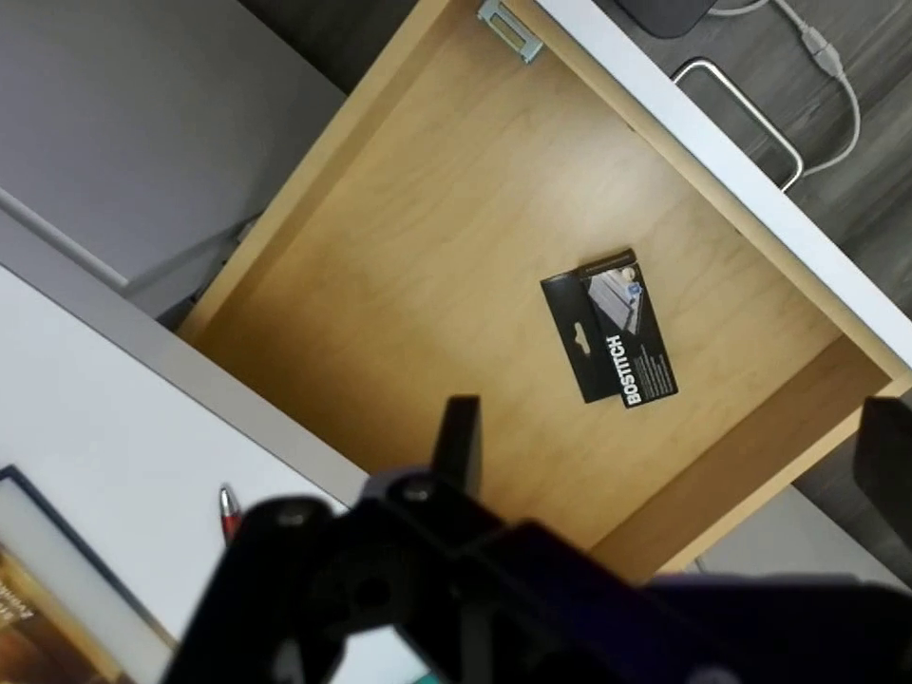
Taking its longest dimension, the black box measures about 4.5 in.
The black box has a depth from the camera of 20.0 in.
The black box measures 2.9 in across.
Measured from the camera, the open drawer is 19.8 in away.
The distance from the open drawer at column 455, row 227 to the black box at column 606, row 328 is 5.2 in.
